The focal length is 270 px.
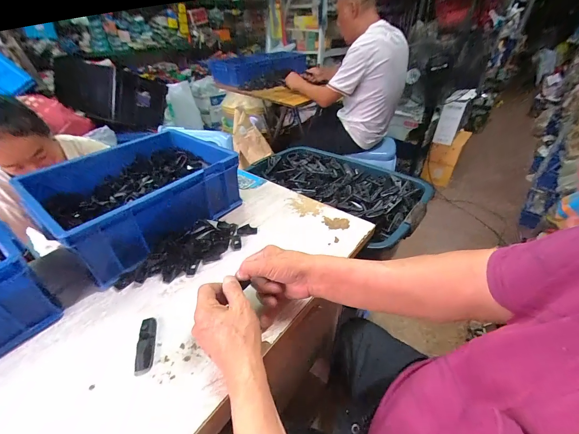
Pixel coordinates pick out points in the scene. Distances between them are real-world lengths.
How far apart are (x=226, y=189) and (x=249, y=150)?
1.19 m

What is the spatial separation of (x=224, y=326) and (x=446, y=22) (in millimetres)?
2144

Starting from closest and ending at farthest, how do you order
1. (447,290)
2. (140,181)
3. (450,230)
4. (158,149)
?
1. (447,290)
2. (140,181)
3. (158,149)
4. (450,230)

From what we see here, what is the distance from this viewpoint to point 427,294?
1.105 feet

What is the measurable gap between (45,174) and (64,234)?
25.4cm

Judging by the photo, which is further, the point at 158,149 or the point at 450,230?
the point at 450,230

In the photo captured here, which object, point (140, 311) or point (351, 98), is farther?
point (351, 98)

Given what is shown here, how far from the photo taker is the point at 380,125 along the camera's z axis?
139.9 cm

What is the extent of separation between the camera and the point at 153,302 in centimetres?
43.3

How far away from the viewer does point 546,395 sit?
17.6 cm

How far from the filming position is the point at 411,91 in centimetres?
186.1

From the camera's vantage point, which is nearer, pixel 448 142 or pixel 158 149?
pixel 158 149

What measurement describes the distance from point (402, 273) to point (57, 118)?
186.5cm

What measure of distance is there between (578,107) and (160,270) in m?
2.46

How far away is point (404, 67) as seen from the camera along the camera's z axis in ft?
4.08

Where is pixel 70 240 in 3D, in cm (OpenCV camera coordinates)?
(-31.3, 3.3, 38.3)

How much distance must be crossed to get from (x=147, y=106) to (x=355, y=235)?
6.651 feet

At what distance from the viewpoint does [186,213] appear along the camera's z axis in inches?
20.71

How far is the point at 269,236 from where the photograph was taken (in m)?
0.56

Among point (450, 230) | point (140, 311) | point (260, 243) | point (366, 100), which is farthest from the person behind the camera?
point (450, 230)

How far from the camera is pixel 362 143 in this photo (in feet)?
4.86

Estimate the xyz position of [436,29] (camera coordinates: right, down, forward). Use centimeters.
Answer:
(91.0, -116.0, 165.9)

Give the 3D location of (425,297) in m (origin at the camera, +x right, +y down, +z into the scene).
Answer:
(0.171, 0.101, 0.337)
